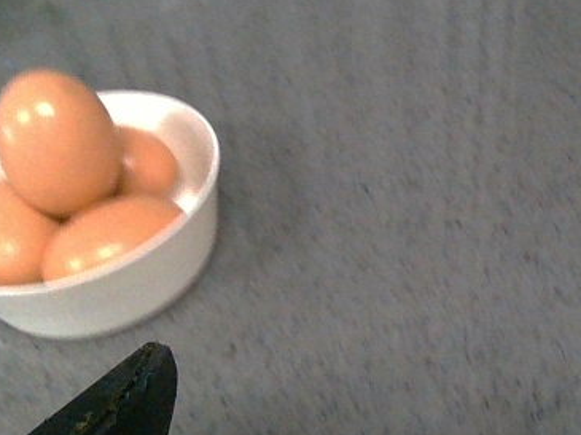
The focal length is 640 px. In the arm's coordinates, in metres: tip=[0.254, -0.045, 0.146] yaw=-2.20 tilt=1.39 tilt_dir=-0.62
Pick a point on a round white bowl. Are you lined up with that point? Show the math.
Round white bowl: at (96, 290)
Where the gripper would land, going straight down: below the image
Error right in the image ≈ -0.105 m
Error up in the image ≈ 0.087 m
Image right, in the arm's axes = (cos(yaw), sin(yaw)) = (cos(-2.20), sin(-2.20)) = (-0.589, -0.808)
Image up, in the arm's axes = (-sin(yaw), cos(yaw)) = (0.808, -0.589)
Move = error right × image right + error up × image up = -0.105 × (-0.589, -0.808) + 0.087 × (0.808, -0.589) = (0.132, 0.034) m
New position = tip + move = (0.254, -0.045) + (0.132, 0.034) = (0.386, -0.011) m
Distance to move = √(0.132² + 0.034²) = 0.136 m
Lined up (within 0.02 m)? 0.136 ≥ 0.02, so no
